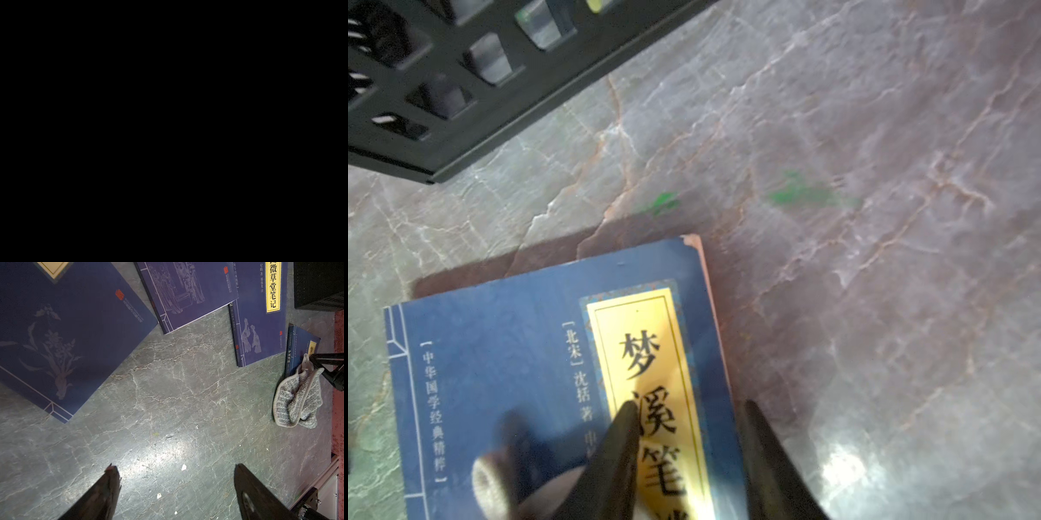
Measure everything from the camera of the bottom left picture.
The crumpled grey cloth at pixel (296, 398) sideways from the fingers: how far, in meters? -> right 0.264 meters
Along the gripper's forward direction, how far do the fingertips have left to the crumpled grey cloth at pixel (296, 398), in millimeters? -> approximately 215 millimeters
